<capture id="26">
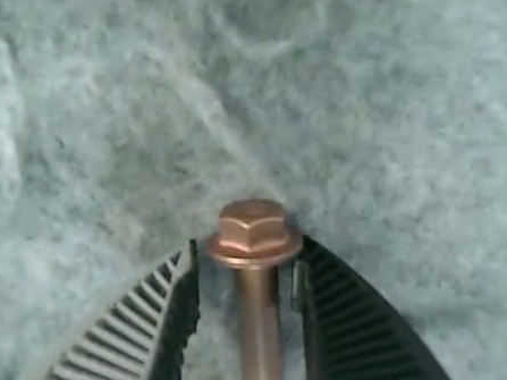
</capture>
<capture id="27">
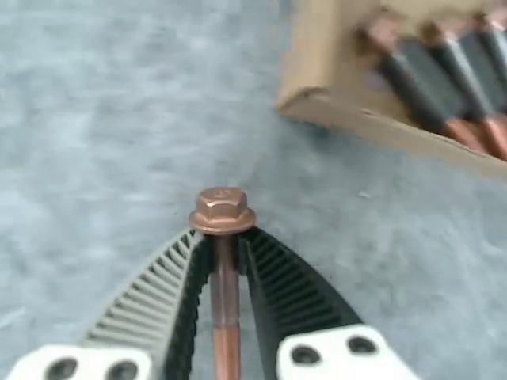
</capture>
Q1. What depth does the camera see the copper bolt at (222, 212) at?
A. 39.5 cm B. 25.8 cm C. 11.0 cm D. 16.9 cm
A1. C. 11.0 cm

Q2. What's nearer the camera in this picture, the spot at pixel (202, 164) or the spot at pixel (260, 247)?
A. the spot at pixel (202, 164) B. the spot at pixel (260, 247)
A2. B. the spot at pixel (260, 247)

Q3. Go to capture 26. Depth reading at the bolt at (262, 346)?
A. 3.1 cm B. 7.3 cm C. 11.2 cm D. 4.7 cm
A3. C. 11.2 cm

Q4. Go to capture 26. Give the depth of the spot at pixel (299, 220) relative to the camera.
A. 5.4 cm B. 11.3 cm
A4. B. 11.3 cm

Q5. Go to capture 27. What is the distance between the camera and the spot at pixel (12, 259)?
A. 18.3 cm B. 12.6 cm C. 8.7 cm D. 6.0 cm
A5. B. 12.6 cm

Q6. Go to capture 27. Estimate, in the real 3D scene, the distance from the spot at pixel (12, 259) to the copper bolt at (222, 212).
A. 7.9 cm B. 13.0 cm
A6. A. 7.9 cm

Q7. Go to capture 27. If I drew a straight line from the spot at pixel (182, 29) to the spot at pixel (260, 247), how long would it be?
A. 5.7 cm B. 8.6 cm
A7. B. 8.6 cm

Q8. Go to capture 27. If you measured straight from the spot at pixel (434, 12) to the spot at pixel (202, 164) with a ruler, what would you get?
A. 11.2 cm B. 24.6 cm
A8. A. 11.2 cm

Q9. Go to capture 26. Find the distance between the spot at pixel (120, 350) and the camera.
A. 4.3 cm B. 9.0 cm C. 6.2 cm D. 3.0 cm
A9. B. 9.0 cm

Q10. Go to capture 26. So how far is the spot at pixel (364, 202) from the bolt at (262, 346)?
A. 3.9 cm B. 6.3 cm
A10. A. 3.9 cm

